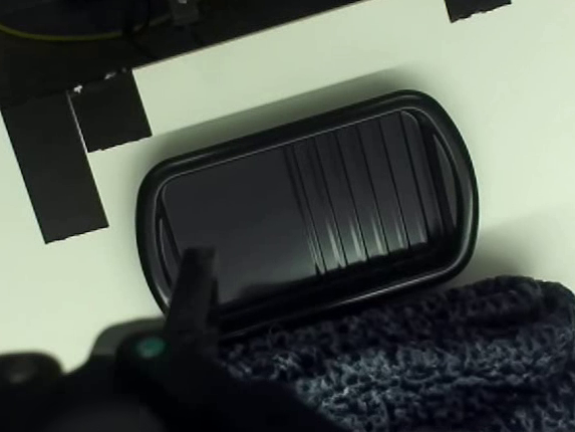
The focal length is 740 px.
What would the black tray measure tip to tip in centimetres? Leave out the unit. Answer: 26.3
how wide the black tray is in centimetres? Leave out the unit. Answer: 14.8
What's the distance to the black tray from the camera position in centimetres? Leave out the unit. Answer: 57.8
